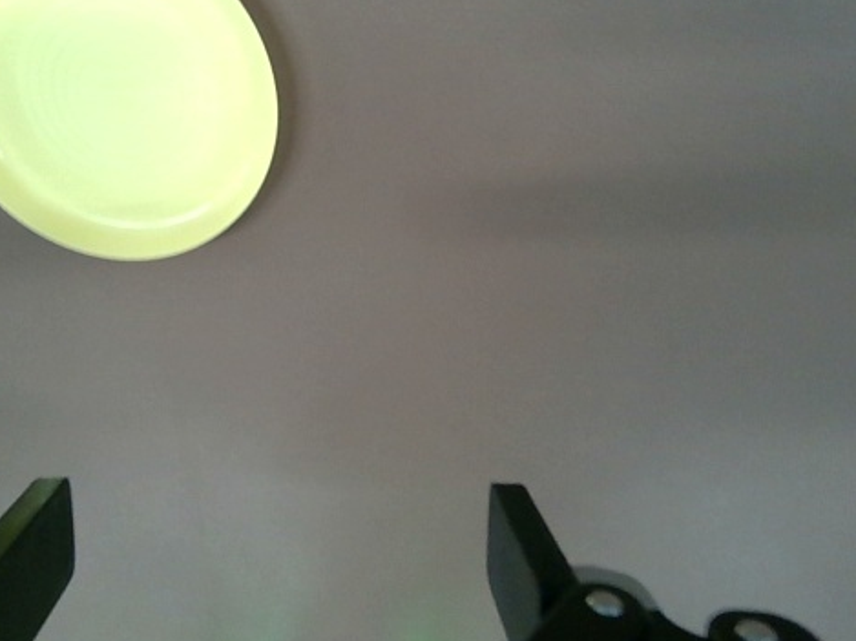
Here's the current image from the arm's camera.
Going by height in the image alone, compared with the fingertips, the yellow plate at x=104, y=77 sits higher.
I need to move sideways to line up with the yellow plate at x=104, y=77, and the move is 112 millimetres left.
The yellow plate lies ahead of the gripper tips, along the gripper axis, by 237 millimetres.
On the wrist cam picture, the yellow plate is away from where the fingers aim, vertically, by 124 millimetres up.
